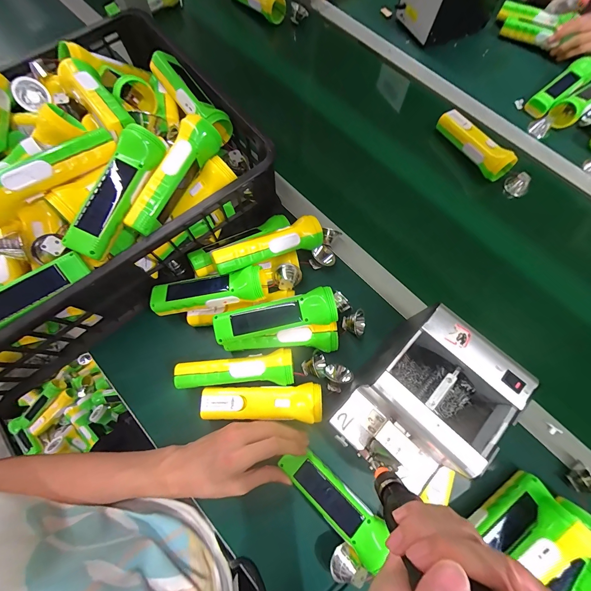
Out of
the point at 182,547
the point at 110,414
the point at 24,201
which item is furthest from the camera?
the point at 110,414

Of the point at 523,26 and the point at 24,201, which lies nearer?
the point at 24,201

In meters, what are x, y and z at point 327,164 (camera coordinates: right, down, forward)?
(0.146, -0.592, 1.293)

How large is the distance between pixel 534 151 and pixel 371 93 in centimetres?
66.0

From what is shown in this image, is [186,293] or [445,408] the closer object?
[445,408]

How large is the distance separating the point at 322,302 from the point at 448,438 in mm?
199

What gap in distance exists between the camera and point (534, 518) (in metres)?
0.336

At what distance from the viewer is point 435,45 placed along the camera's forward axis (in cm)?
65.8

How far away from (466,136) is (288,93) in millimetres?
647

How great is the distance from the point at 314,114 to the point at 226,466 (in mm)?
1160

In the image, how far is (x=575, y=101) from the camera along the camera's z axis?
57.0 centimetres

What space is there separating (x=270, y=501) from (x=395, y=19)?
104.6cm

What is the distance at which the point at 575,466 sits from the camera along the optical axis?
38.3 centimetres

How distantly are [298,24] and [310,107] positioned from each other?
331 mm

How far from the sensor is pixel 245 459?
32.6cm

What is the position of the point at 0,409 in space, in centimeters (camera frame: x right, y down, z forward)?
(-103.7, 40.0, 100.1)

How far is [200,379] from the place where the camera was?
392mm

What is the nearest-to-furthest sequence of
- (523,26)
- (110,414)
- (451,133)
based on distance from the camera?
1. (451,133)
2. (523,26)
3. (110,414)

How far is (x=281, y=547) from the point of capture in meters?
0.373

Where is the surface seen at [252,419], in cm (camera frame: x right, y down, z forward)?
(-5.8, 16.6, 38.1)

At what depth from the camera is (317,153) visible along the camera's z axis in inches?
48.46

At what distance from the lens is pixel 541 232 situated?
88.6 cm

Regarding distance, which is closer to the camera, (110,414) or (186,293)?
(186,293)
